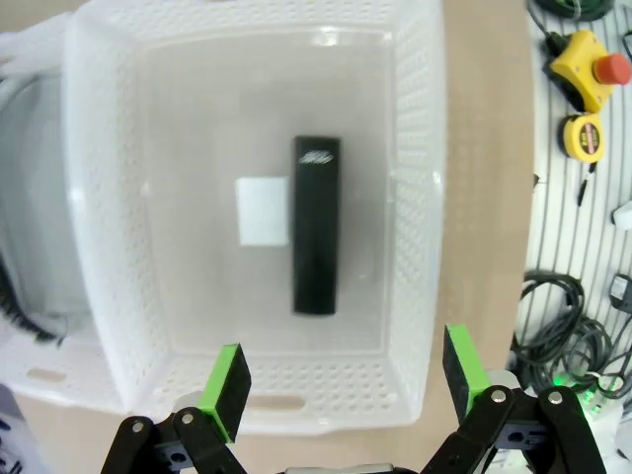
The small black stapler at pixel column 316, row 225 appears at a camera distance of 21.5 cm.
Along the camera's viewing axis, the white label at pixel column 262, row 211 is 25.8 cm out.
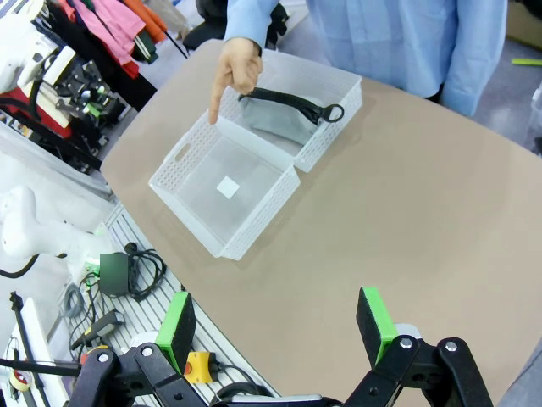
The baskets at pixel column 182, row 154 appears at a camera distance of 72.6 cm.
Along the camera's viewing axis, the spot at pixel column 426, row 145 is 50.5 cm out.
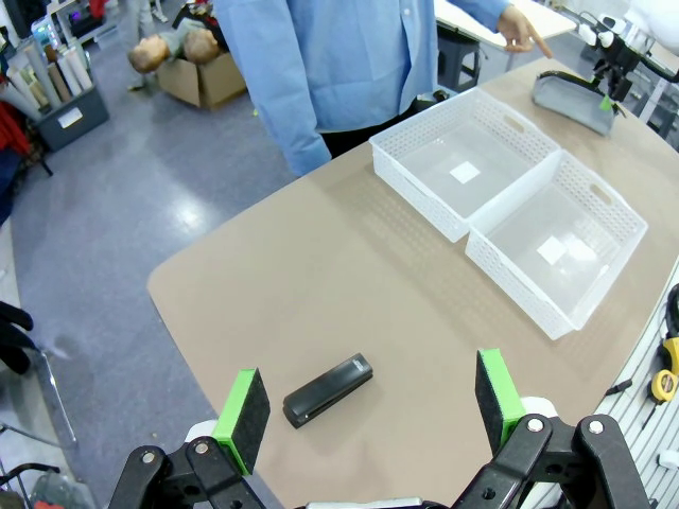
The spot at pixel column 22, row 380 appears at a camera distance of 127.7 cm.
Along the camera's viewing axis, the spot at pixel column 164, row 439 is 122.4 cm out.
